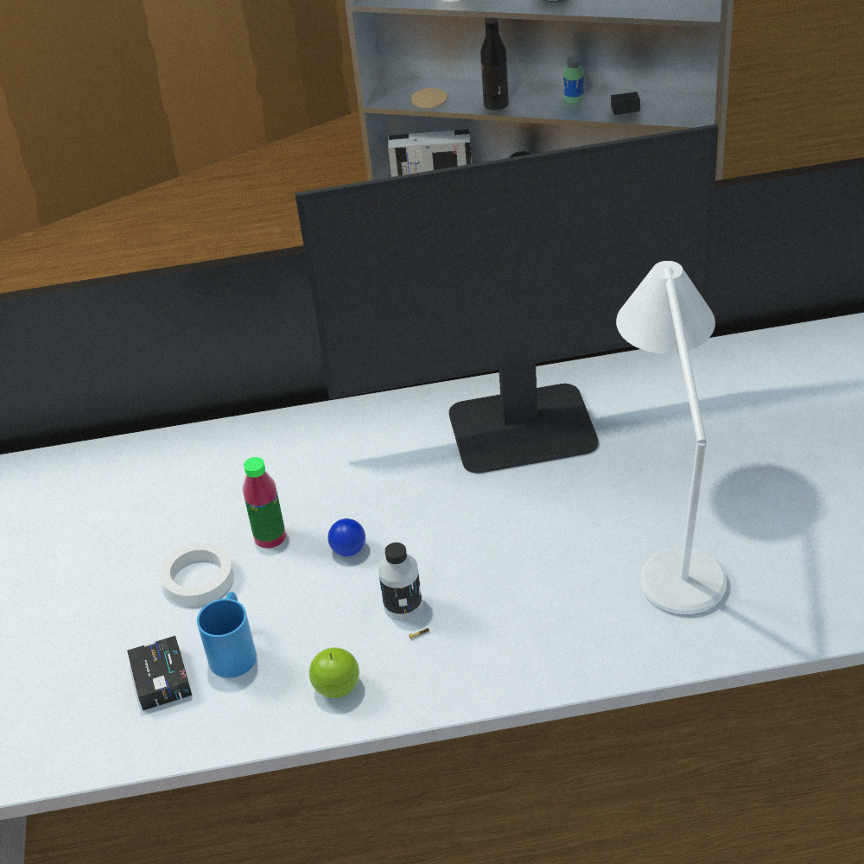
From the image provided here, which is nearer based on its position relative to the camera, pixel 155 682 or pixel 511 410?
pixel 155 682

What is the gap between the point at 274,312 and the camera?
236.0 cm

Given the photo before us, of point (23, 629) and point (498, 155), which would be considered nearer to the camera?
point (23, 629)

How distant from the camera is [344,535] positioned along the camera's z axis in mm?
2165

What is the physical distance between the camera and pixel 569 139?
3.634 meters

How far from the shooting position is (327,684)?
196.9 centimetres

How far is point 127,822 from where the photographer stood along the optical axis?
2726 mm

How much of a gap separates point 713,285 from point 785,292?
135mm

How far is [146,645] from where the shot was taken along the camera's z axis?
81.33 inches

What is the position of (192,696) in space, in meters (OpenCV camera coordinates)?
(-0.331, 0.366, 2.030)

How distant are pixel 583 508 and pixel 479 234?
45.1 centimetres

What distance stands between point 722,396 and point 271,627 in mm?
836

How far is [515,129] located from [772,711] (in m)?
1.607

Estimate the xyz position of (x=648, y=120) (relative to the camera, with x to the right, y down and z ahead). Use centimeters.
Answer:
(49.9, -71.8, 338.6)

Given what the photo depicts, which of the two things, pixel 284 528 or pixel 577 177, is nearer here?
pixel 577 177

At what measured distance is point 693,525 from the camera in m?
1.982

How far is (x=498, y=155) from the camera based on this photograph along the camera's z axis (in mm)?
3718
